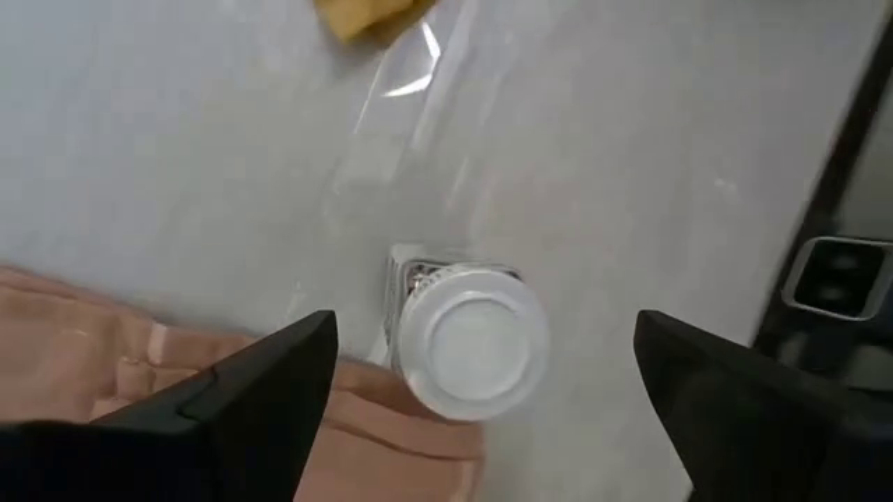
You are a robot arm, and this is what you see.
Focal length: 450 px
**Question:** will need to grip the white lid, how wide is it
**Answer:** 4.4cm

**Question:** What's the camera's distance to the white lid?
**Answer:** 12.7cm

